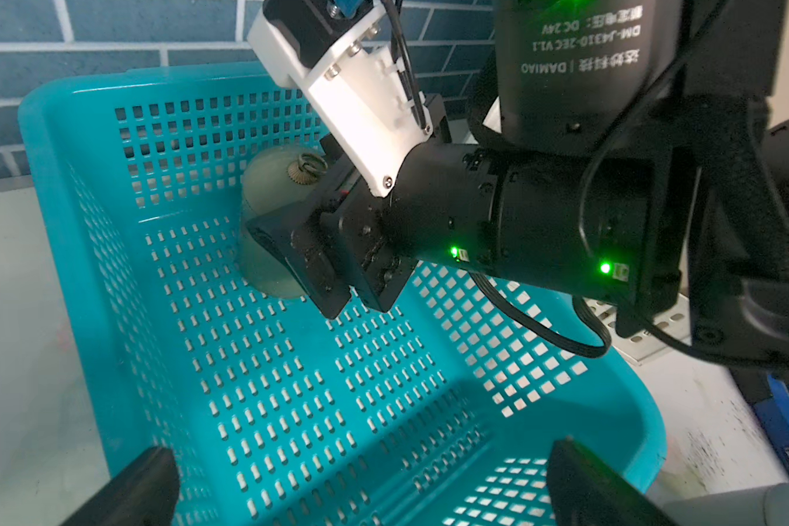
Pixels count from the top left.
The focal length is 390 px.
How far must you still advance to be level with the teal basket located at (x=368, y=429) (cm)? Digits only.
12.5

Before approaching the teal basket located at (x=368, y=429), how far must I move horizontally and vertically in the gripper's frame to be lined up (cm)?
right by 0.5; down by 15.9

